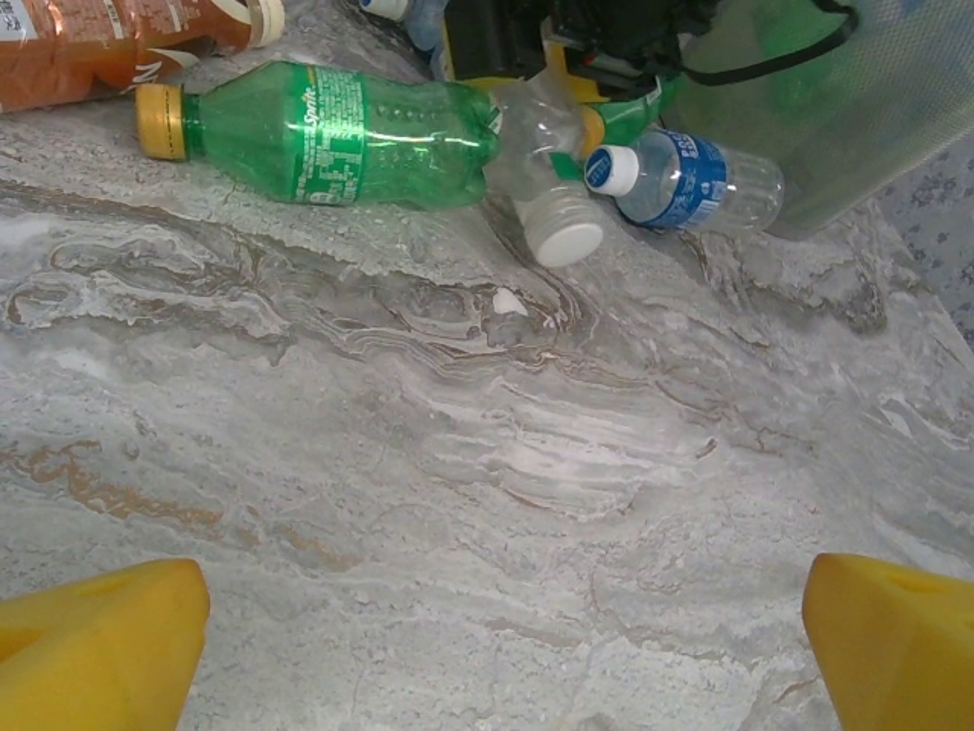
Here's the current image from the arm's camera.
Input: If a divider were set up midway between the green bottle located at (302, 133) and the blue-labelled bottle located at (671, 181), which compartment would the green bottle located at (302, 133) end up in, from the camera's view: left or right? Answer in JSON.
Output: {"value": "left"}
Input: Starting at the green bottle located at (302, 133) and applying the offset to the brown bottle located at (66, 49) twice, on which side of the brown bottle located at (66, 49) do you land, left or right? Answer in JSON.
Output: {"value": "left"}
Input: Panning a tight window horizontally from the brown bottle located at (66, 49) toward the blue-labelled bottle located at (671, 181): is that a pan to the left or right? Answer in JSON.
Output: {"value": "right"}
